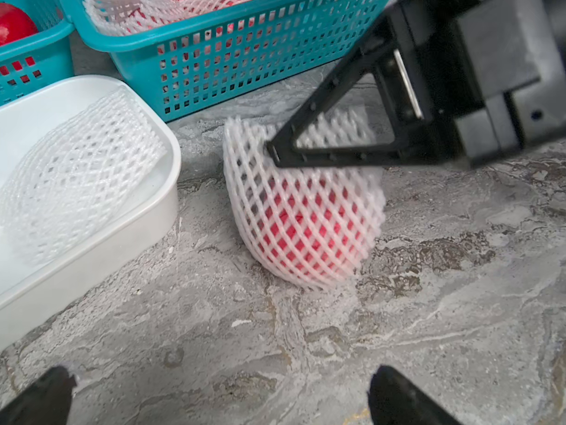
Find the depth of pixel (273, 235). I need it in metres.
0.205
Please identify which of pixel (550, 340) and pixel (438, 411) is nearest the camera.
pixel (438, 411)
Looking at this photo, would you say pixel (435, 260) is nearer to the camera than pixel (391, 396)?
no
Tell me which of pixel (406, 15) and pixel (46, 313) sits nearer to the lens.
pixel (406, 15)
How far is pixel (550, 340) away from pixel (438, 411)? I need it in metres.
0.218
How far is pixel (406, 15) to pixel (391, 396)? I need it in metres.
0.145
